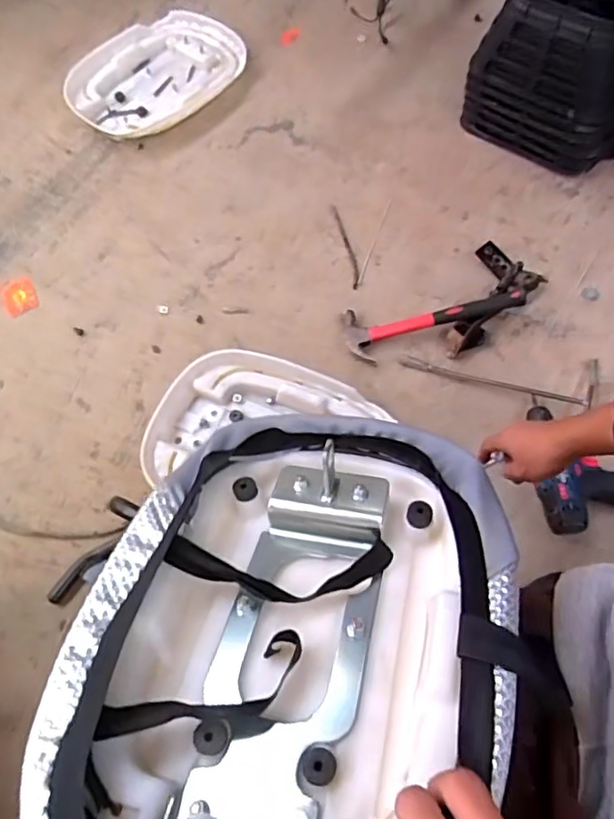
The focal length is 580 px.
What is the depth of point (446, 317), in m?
0.868
